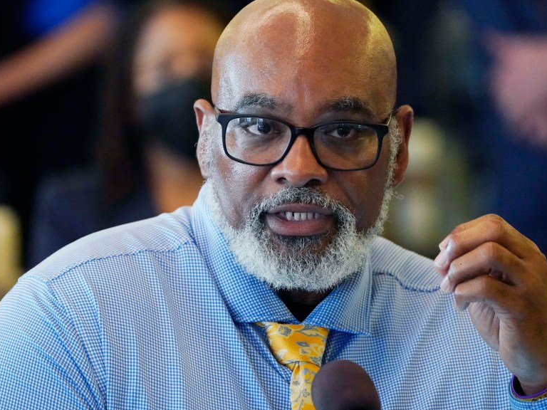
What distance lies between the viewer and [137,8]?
23.0 feet

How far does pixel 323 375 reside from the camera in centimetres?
235

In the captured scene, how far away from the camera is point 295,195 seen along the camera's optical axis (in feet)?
10.5

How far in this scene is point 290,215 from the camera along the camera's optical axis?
3.28 meters

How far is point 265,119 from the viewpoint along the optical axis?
3340 mm

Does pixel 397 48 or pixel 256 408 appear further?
pixel 397 48

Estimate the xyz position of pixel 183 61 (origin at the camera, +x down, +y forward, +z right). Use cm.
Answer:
(-61, 693, -38)

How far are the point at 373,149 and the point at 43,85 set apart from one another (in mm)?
3583

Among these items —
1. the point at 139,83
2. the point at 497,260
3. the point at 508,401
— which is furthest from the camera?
the point at 139,83

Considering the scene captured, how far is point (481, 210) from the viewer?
7.08 m

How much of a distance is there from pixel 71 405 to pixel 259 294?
2.03ft

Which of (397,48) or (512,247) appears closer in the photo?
(512,247)

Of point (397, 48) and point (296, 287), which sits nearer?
point (296, 287)

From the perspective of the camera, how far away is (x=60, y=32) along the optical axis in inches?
271

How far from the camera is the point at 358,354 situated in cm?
344

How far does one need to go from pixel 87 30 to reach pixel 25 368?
4.19 m

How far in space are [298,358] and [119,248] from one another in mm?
491

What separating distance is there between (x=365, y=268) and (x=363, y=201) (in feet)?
0.87

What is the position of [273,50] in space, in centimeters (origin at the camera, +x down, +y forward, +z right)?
(-32, 338, 0)

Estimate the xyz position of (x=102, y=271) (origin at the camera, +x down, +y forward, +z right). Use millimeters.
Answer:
(135, 3308, -346)

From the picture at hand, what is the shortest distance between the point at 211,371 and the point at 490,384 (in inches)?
25.7

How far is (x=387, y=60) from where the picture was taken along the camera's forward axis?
362 cm

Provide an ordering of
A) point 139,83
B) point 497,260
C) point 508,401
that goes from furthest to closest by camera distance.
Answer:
point 139,83, point 508,401, point 497,260
